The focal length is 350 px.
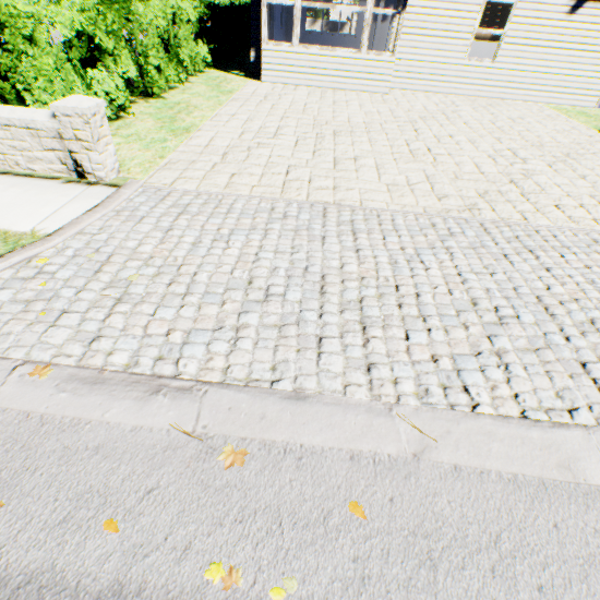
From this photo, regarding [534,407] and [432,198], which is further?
[432,198]

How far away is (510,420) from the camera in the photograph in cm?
238

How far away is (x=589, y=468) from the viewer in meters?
2.16

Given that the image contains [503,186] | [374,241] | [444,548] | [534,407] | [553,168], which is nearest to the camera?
[444,548]

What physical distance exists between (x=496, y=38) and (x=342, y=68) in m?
5.18

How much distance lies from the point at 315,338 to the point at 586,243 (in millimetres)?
4079

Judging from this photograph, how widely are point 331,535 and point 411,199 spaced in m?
4.70

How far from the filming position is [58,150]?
456 cm

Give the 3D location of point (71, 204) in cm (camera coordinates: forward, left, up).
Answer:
(415, 270, 112)

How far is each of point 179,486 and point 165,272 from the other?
204 centimetres

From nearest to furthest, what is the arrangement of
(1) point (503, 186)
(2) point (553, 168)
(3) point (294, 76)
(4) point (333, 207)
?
1. (4) point (333, 207)
2. (1) point (503, 186)
3. (2) point (553, 168)
4. (3) point (294, 76)

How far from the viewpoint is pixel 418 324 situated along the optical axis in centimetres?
303

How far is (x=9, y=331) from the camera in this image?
8.76ft

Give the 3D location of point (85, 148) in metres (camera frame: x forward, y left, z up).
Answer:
(4.48, 2.71, 1.90)

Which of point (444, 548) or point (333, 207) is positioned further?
point (333, 207)

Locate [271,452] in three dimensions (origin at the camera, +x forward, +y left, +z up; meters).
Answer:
(2.08, 0.18, -0.93)

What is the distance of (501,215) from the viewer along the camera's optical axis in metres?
5.07

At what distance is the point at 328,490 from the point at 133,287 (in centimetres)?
238

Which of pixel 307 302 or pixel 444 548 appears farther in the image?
pixel 307 302

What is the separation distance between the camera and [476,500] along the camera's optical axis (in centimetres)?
196

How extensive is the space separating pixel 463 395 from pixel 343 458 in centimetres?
105

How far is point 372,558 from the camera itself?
1702mm

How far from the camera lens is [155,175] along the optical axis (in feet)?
17.3
